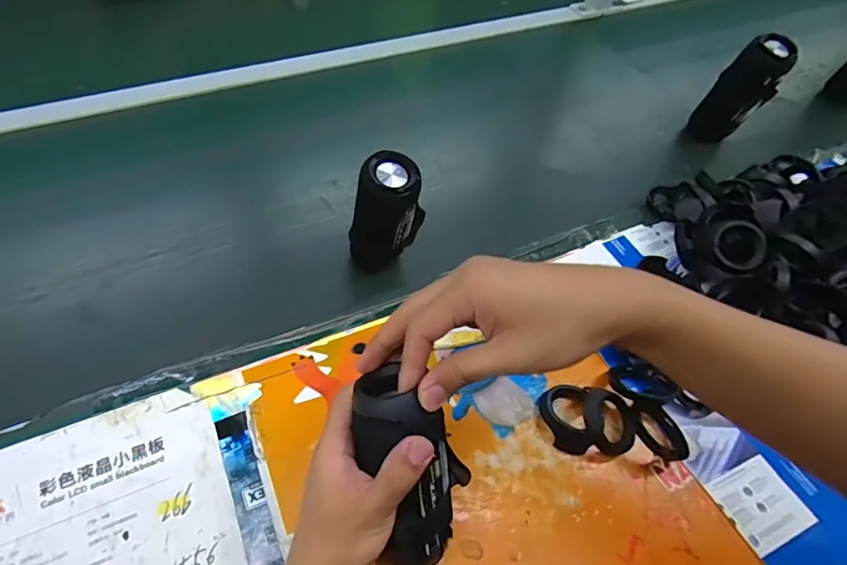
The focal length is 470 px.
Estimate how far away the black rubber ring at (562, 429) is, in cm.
45.9
